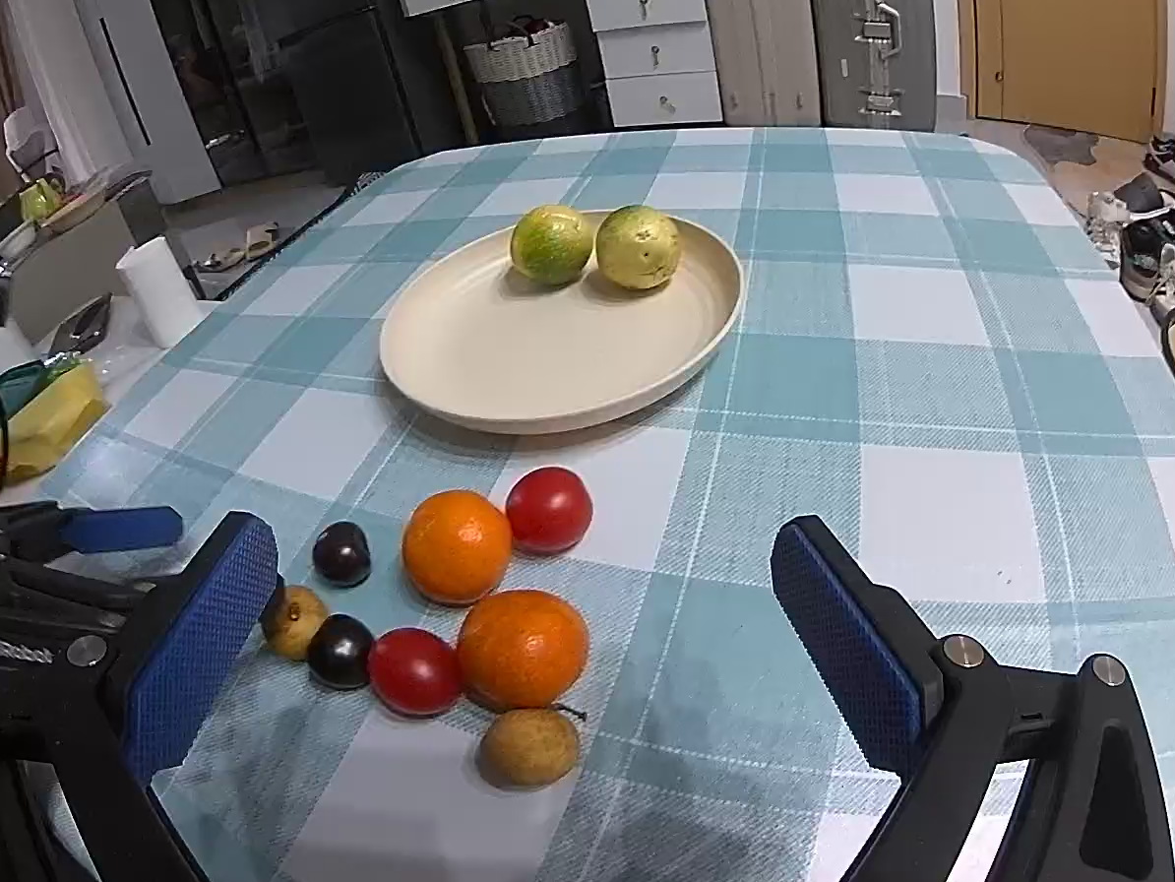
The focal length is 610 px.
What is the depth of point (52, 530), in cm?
18.2
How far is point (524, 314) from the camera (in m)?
0.353
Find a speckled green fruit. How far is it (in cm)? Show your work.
Position in the image: (553, 240)
Opposite edges: (538, 281), (563, 206)
Size in the image = √((563 - 538)² + (281 - 206)²) = 79 px
Real size ≈ 4.7 cm
Depth = focal length × real size / size in the image = 610 × 4.7 / 79 = 36.3 cm
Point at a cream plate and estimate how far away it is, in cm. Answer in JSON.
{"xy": [498, 351], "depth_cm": 32.9}
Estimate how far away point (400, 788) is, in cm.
15.5
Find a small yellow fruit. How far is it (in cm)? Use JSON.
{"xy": [531, 747], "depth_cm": 14.1}
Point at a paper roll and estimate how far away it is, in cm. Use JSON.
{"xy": [149, 267], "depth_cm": 61.7}
